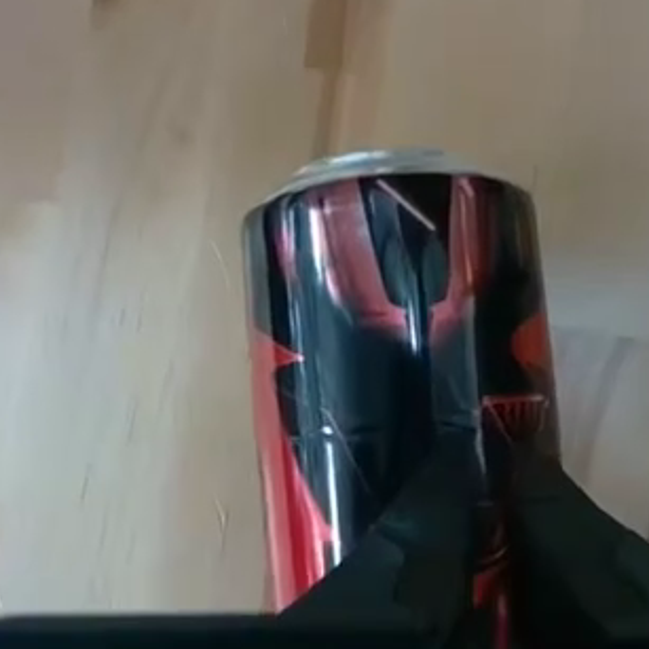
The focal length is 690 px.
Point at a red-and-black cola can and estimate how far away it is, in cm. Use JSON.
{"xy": [394, 263], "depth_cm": 11.5}
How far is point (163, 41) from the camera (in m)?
0.20
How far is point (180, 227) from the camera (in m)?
0.19
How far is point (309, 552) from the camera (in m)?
0.12
